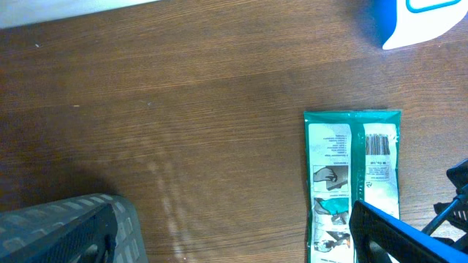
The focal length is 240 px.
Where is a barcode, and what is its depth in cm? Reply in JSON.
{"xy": [377, 148], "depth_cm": 34.5}
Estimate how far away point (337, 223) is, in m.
0.342
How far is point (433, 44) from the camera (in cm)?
36.1
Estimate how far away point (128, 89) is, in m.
0.394
